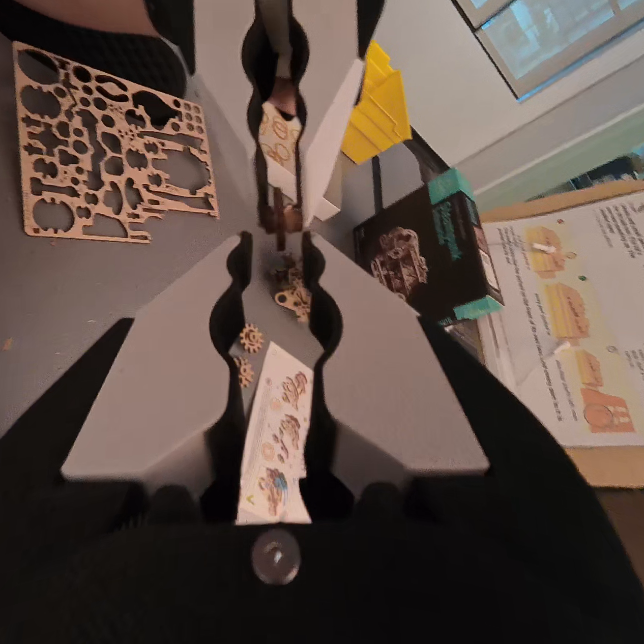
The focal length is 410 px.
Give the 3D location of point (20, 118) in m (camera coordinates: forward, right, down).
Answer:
(0.274, -0.234, -0.157)

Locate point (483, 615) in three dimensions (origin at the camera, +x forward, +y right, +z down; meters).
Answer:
(0.052, 0.017, 0.032)

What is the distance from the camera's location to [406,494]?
0.07 meters

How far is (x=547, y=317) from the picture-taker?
48.8 cm

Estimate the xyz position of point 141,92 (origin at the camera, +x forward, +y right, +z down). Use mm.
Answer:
(364, -183, -230)

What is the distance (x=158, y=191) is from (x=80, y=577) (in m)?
0.38

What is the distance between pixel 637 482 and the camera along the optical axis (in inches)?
15.96

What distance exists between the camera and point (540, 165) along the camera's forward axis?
3266 millimetres

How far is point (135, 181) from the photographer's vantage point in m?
0.34

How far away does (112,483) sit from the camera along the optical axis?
0.206 feet

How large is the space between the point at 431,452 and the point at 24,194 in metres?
0.33

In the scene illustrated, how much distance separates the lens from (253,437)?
37.0 centimetres

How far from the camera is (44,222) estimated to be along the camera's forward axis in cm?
28.5

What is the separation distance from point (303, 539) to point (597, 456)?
45.0cm

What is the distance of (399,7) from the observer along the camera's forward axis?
2507 mm
